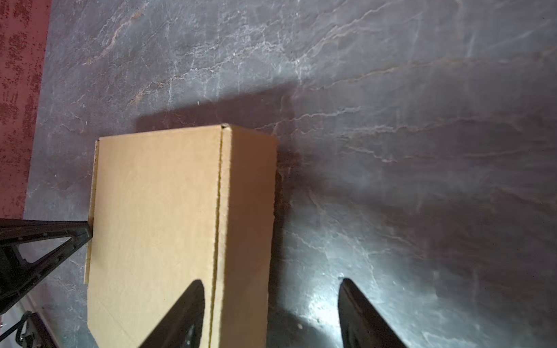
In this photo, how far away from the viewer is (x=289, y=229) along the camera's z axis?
16.2 cm

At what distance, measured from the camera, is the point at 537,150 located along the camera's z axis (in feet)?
0.34

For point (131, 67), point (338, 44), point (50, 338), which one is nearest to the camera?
point (338, 44)

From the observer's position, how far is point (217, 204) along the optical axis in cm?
11.6

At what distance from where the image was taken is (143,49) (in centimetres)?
26.0

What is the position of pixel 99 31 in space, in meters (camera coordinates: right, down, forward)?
(-0.267, -0.199, 0.321)

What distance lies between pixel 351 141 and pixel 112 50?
346 mm

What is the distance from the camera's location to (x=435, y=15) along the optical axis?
0.12 m

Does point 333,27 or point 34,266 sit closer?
point 333,27

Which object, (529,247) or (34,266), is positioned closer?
(529,247)

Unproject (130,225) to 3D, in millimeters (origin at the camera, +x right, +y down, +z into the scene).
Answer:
(-116, 37, 176)

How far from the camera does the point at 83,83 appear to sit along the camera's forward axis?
1.127ft

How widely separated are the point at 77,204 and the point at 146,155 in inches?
10.93

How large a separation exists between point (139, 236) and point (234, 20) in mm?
181

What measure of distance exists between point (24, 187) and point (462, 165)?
2.587ft

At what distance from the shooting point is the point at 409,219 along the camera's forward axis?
127 mm

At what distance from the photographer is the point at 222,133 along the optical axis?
11.6 centimetres

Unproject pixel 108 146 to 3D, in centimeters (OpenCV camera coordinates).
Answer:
(-16.3, -2.5, 21.2)

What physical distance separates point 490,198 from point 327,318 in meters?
0.11

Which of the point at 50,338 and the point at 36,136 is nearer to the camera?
the point at 50,338

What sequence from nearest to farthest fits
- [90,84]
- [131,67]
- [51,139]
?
[131,67] < [90,84] < [51,139]

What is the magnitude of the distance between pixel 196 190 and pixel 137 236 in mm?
81

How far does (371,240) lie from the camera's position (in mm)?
136
